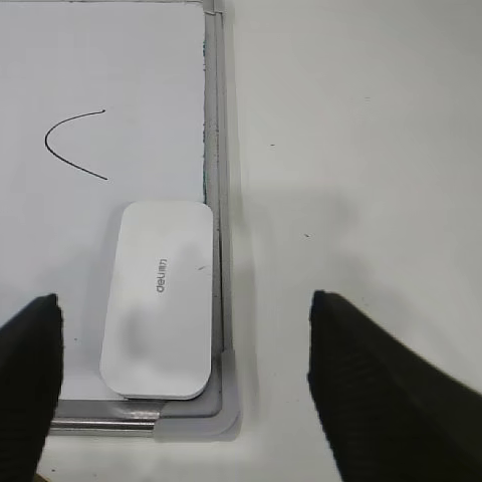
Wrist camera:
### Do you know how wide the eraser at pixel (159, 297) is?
About 6.1 centimetres.

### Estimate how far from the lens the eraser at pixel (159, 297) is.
About 29.3 centimetres.

